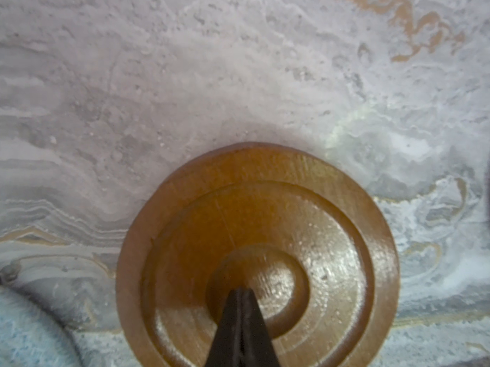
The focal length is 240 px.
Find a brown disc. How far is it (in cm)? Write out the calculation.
Pixel: (257, 218)
Opposite edges: (118, 261), (397, 261)
Span in the image = 397 - 118 = 279 px
Real span ≈ 10.4 cm
Depth = focal length * real span / span in the image = 240 * 10.4 / 279 = 8.9 cm
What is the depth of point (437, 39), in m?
0.086
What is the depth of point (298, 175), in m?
0.083
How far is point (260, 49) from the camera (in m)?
0.084
